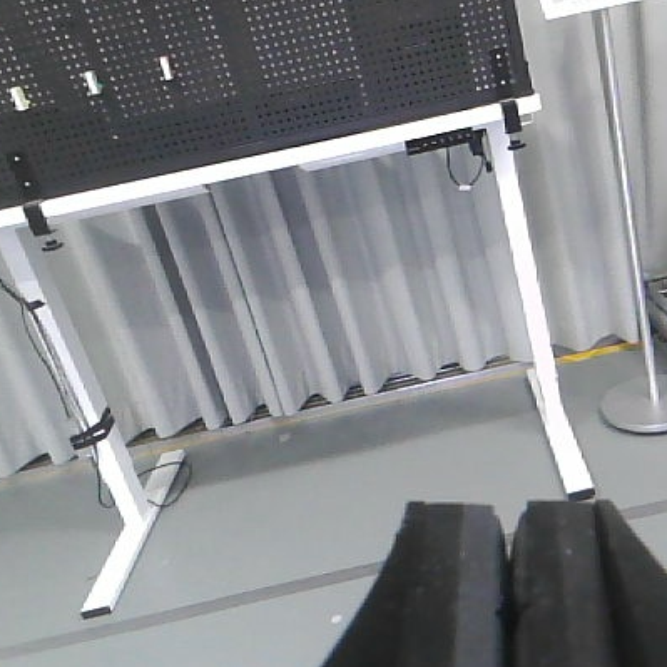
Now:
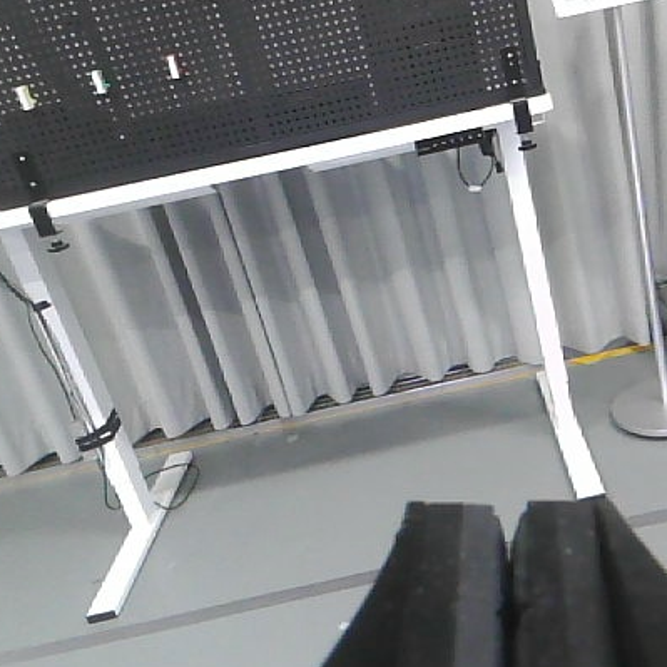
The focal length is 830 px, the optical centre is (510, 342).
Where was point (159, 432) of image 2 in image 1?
[152, 431]
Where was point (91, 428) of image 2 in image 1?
[84, 426]
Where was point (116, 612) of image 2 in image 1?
[110, 608]
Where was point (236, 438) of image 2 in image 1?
[229, 437]
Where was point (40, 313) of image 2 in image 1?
[34, 312]
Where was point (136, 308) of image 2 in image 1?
[128, 307]
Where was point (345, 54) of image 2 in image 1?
[336, 55]
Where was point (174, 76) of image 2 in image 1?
[167, 76]
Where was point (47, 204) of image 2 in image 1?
[41, 204]
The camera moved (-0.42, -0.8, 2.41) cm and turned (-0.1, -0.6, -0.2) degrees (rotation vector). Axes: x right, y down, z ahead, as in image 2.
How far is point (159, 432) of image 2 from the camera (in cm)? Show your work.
Match in image 1: (152, 431)
Lens distortion: small
Without the rotation = (152, 431) rotated by (0.1, 0.6, 0.2) degrees = (162, 428)
Shift in y = 428 − 432 = -4 px, too small to triangulate
Depth ≈ 247.2 cm
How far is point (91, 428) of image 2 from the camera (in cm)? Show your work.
Match in image 1: (84, 426)
Lens distortion: small
Without the rotation = (84, 426) rotated by (0.1, 0.6, 0.2) degrees = (95, 423)
Shift in y = 423 − 428 = -5 px, too small to triangulate
Depth ≈ 188.8 cm
